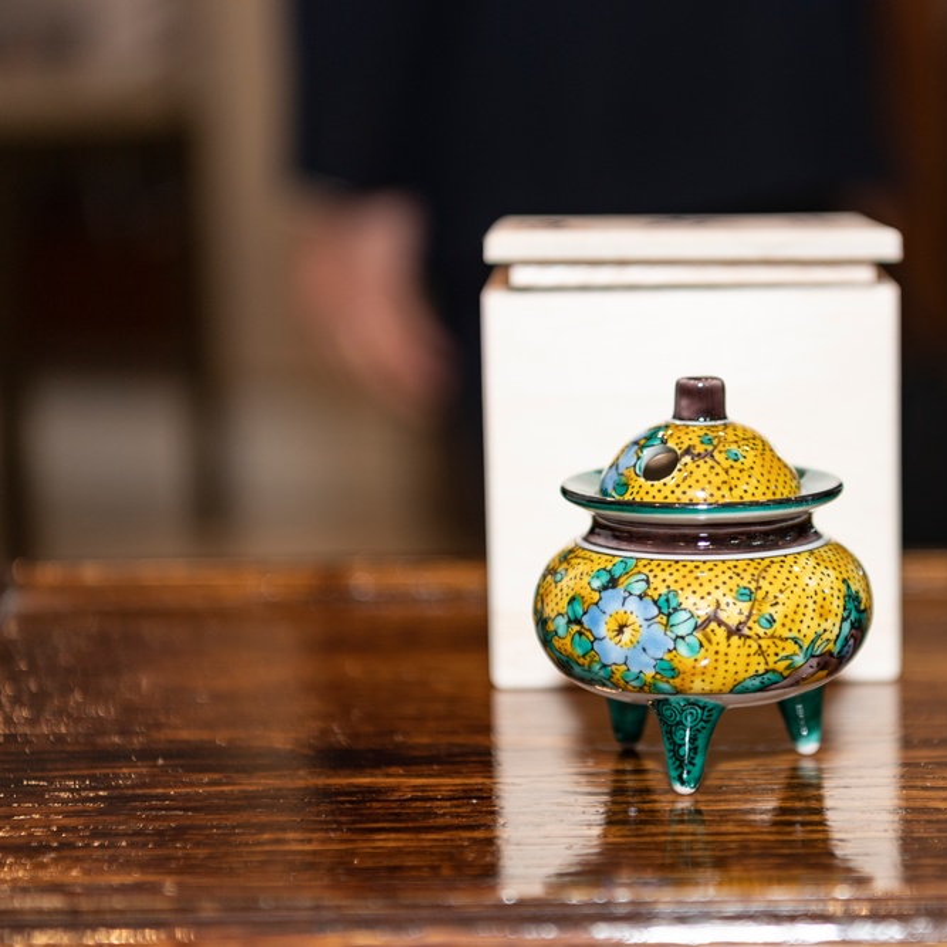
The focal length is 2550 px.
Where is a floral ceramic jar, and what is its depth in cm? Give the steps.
Location: (702, 585)
Edges: (687, 378), (699, 784)
Apparent size = √((699 − 687)² + (784 − 378)²) = 406 px
True size ≈ 9.5 cm
Distance from the camera = focal length × true size / apparent size = 2550 × 9.5 / 406 = 59.7 cm
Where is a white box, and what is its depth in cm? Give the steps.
Location: (675, 334)
Edges: (487, 419), (896, 347)
Apparent size = √((896 − 487)² + (419 − 347)²) = 415 px
True size ≈ 11.5 cm
Distance from the camera = focal length × true size / apparent size = 2550 × 11.5 / 415 = 70.7 cm
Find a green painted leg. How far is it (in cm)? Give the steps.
Location: (686, 739)
Edges: (685, 794), (687, 697)
Apparent size = √((687 − 685)² + (794 − 697)²) = 97 px
True size ≈ 2.3 cm
Distance from the camera = focal length × true size / apparent size = 2550 × 2.3 / 97 = 60.5 cm
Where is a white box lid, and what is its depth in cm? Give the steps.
Location: (693, 237)
Edges: (483, 243), (900, 237)
Apparent size = √((900 − 483)² + (243 − 237)²) = 417 px
True size ≈ 11.4 cm
Distance from the camera = focal length × true size / apparent size = 2550 × 11.4 / 417 = 69.7 cm
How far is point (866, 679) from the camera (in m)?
0.714
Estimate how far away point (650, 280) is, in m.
0.699
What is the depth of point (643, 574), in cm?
58.8
